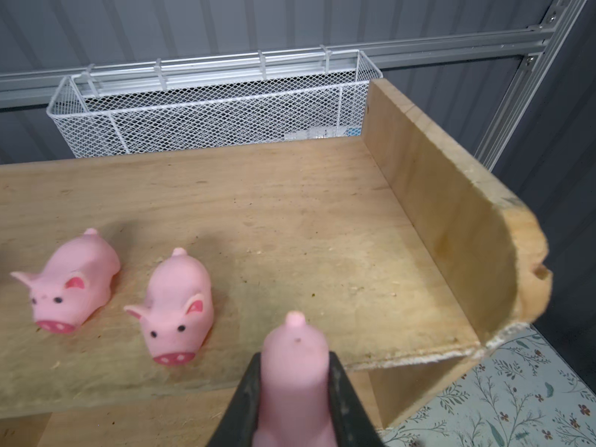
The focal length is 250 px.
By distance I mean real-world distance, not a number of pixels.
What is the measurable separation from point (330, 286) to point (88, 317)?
0.132 metres

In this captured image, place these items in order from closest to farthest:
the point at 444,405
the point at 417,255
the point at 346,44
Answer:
the point at 417,255, the point at 346,44, the point at 444,405

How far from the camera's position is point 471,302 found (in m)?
0.127

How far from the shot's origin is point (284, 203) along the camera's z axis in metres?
0.192

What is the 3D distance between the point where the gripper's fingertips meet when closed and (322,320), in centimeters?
4.0

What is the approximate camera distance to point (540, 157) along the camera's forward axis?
52.8cm

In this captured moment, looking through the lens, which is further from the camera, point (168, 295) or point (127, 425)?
point (127, 425)

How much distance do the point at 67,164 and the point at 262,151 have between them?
0.606 feet

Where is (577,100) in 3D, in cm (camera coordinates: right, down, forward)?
(49.7, -20.4, 45.4)

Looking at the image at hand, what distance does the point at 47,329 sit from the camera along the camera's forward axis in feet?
0.400

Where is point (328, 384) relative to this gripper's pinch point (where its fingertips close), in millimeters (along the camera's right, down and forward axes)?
(12, -2, -12)

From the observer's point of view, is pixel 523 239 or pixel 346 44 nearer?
pixel 523 239

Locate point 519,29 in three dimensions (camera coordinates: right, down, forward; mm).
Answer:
(395, -324, 453)

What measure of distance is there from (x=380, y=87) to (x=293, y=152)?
90 millimetres

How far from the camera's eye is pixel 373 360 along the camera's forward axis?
0.119 meters

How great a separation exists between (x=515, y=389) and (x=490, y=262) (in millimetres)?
562

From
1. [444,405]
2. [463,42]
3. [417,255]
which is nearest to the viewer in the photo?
[417,255]

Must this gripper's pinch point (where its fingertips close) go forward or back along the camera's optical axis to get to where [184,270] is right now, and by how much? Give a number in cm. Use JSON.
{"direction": "forward", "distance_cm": 2.7}

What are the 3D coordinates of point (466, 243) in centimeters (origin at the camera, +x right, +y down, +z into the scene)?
(8.4, 0.9, 12.7)

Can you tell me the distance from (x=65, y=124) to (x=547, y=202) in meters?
0.813

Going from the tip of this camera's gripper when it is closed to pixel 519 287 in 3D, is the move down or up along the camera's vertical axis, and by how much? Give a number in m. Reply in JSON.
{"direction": "up", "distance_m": 0.027}

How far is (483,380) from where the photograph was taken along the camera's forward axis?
19.33 inches

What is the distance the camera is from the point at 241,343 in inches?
4.86

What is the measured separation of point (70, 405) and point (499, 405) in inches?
24.90

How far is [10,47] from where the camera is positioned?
0.304 meters

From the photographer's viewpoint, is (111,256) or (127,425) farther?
(127,425)

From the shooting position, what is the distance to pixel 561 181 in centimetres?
50.0
